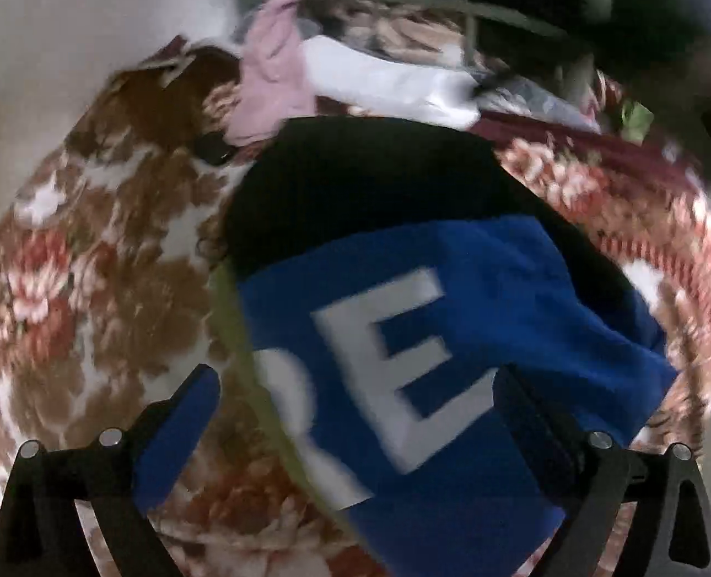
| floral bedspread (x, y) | x=74, y=297 |
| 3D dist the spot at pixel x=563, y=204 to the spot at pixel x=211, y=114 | 0.660 metres |
